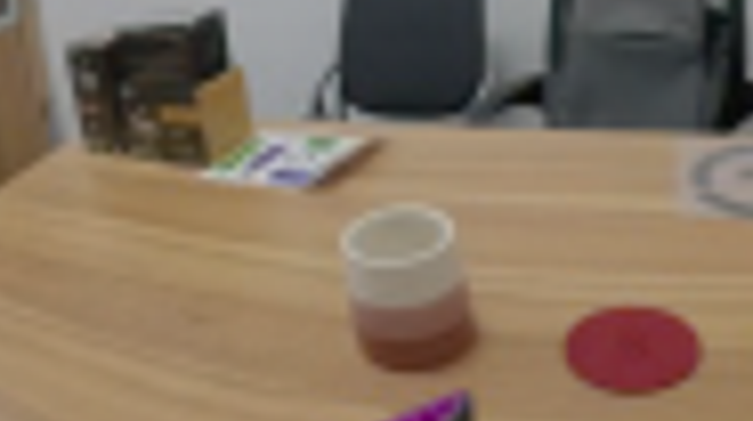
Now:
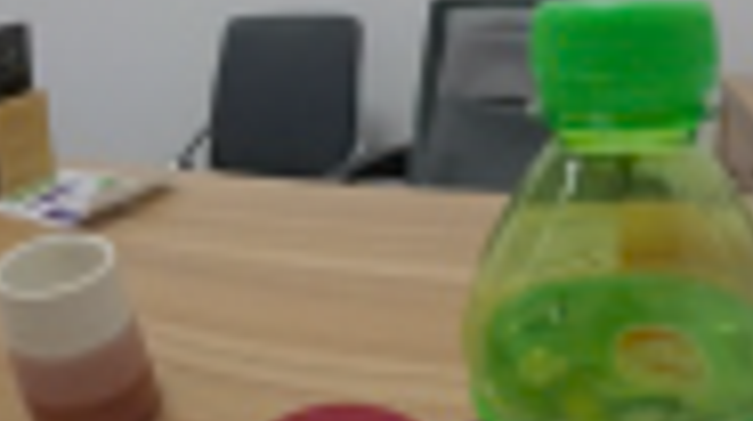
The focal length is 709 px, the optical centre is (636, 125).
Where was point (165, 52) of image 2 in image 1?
out of view
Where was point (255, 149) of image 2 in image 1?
[386, 84]
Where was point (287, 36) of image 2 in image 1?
out of view
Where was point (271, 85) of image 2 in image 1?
[399, 23]
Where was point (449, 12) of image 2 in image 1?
out of view
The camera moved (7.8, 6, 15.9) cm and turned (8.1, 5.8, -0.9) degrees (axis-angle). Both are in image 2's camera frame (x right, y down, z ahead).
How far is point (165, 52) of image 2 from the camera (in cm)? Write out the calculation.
Same point in image 1: out of view, so can't triangulate
Depth by eye ≈ 161.4 cm
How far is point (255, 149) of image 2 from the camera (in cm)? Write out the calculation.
Same point in image 1: (386, 84)
Lens distortion: too large to triangulate
Depth by eye ≈ 140.7 cm
